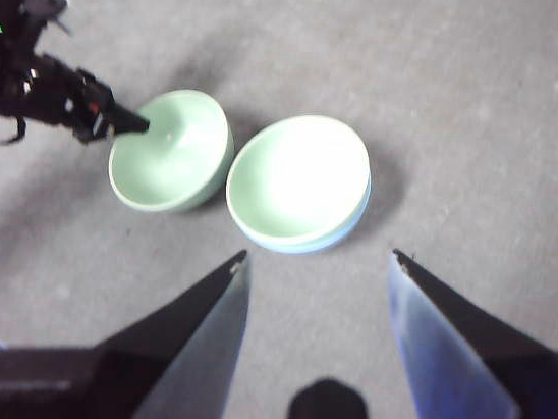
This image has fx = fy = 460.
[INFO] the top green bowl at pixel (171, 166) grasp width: 0.12 meters
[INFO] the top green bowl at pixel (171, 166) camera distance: 0.51 meters
